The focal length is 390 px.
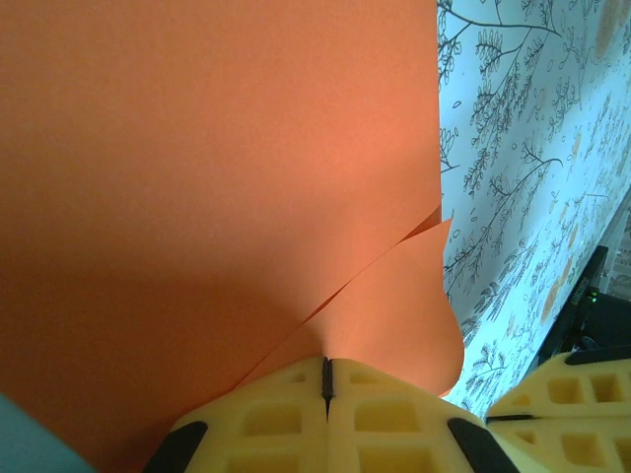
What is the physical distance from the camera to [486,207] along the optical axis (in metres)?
0.149

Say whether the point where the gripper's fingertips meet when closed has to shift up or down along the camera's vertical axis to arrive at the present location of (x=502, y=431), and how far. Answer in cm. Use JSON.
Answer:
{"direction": "down", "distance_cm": 3.2}

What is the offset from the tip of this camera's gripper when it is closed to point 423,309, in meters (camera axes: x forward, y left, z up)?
(0.030, -0.032, 0.011)

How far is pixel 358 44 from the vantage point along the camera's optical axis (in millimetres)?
74

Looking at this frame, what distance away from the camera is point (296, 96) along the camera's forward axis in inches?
2.63

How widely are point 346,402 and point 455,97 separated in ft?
0.284

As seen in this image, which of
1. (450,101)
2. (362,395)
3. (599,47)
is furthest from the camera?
(599,47)

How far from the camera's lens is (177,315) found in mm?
62

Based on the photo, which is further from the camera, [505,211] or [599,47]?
[599,47]

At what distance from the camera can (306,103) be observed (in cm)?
6.9

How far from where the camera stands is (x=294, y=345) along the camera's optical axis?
85 millimetres

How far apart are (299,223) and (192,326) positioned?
27 mm

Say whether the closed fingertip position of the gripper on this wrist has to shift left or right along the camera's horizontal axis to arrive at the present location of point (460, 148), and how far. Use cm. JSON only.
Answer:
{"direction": "right", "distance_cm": 4.2}

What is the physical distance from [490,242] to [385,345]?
8.0 centimetres

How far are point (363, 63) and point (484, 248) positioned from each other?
110 mm

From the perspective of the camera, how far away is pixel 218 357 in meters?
0.071

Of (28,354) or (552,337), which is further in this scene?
(552,337)

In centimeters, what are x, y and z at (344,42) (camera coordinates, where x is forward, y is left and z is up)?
(7.2, -0.5, 3.7)

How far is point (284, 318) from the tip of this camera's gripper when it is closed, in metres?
0.023

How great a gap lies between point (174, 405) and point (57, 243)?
0.117 ft

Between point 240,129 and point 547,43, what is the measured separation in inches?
5.86

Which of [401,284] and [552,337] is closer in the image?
[401,284]

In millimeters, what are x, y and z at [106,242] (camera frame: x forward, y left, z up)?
(51, 28, -1)

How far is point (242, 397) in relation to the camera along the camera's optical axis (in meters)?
0.071

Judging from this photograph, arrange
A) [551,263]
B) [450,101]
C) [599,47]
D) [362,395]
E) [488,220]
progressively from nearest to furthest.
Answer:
[362,395]
[450,101]
[488,220]
[599,47]
[551,263]

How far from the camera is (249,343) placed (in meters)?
0.075

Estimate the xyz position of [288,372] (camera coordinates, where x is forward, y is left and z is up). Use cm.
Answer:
(8.1, 0.6, -2.9)
